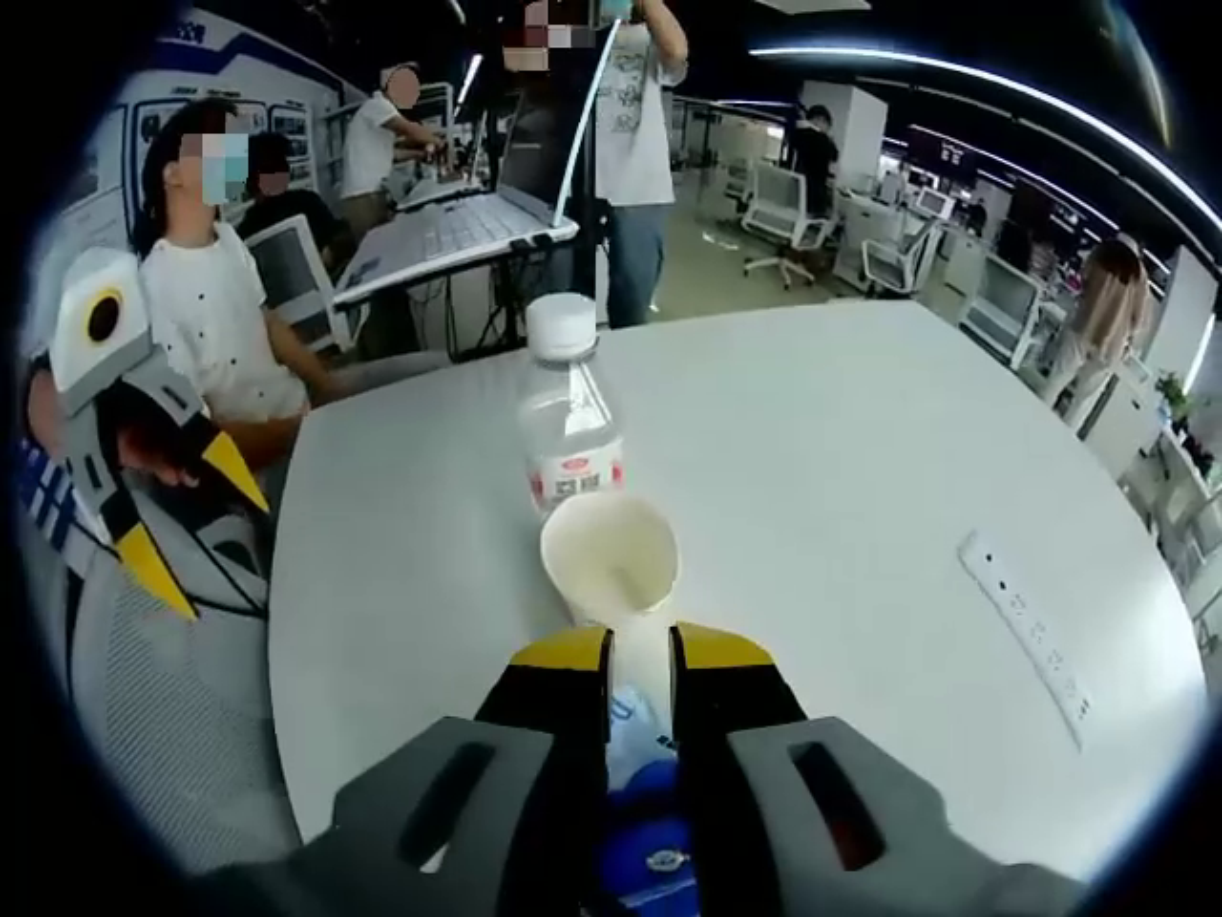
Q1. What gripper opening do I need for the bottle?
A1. I'd say 0.044 m.

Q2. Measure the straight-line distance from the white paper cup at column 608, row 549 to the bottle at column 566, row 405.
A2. Close to 0.091 m.

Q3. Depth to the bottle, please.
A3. It's roughly 0.183 m from the lens.

